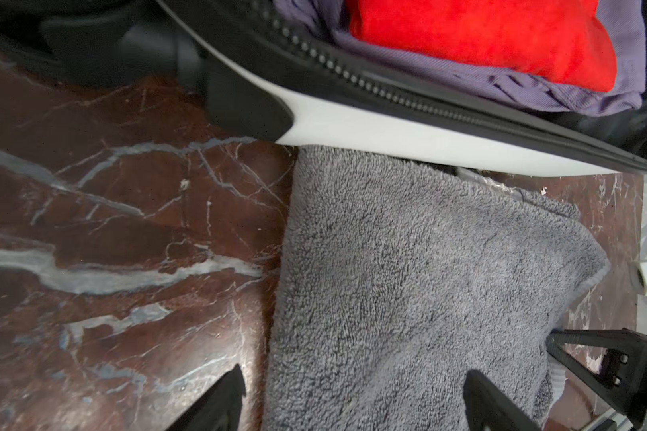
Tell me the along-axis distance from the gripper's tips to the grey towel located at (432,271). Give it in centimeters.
Close to 8.9 cm.
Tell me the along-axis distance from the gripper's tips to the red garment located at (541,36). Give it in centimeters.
Close to 10.2 cm.
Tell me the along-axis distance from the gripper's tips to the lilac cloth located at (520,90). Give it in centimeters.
Close to 15.5 cm.
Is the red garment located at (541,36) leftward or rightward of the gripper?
Right, that's it.
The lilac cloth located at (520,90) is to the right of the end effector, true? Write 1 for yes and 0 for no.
1
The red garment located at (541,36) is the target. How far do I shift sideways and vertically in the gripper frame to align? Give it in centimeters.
Move the gripper 9.8 cm to the right and 11.0 cm up.
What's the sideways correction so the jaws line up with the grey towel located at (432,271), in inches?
Probably 2.2 in to the right.
